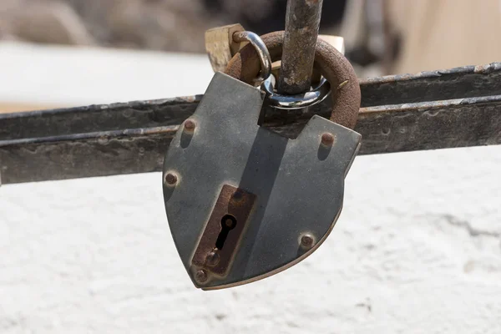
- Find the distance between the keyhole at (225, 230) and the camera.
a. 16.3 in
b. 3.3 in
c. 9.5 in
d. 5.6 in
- a
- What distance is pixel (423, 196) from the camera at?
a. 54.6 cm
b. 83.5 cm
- a
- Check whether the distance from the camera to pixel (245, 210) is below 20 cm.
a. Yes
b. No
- b
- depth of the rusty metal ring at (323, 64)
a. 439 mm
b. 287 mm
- a
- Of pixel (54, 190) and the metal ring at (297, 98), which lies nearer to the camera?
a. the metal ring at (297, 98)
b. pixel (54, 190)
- a
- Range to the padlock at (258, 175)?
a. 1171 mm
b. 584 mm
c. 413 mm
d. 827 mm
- c
